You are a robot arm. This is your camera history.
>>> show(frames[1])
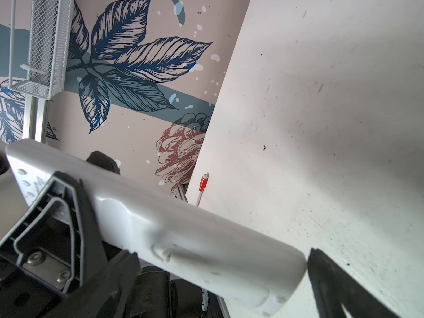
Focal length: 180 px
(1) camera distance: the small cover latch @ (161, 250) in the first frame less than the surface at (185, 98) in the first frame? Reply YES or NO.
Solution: YES
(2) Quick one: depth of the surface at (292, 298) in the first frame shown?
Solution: 201 mm
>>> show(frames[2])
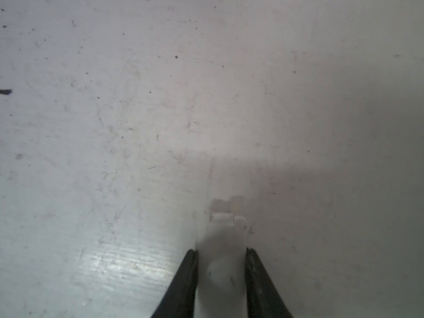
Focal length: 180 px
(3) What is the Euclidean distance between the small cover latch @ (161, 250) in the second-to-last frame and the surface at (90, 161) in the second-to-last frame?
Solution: 67 mm
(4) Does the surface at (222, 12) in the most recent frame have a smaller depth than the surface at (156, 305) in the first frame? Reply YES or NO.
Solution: YES
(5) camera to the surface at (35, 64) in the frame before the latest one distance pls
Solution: 354 mm
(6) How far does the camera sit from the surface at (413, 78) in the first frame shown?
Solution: 138 mm
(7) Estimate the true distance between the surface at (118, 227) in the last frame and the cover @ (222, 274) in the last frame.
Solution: 62 mm
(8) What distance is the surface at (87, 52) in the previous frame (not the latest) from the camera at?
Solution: 406 mm
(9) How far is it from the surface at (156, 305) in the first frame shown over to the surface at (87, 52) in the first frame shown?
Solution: 485 mm
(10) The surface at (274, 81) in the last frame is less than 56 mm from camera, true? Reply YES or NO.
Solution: NO
